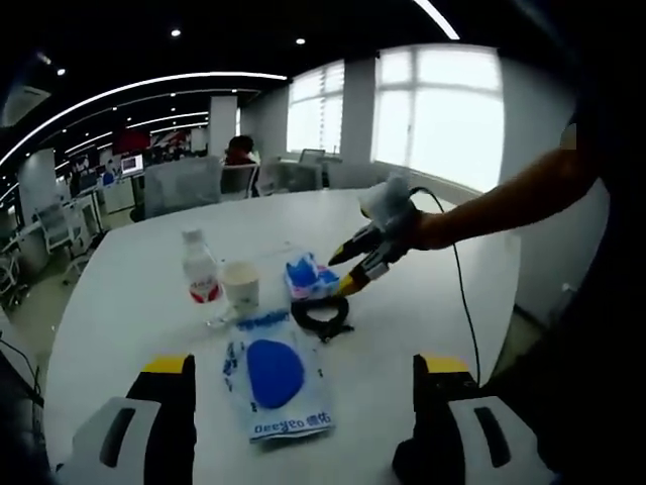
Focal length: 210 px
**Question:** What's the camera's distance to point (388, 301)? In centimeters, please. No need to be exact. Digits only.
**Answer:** 42

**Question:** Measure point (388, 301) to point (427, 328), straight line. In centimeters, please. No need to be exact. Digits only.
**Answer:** 10

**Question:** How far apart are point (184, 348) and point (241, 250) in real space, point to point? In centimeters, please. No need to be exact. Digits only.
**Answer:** 35

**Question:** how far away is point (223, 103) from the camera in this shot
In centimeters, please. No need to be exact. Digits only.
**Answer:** 436

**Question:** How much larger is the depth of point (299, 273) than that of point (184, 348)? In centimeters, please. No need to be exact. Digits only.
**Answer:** 18

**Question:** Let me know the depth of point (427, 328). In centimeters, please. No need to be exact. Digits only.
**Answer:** 35

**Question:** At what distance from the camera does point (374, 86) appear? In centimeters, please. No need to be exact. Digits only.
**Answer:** 228

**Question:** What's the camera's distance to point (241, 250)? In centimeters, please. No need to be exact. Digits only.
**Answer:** 59

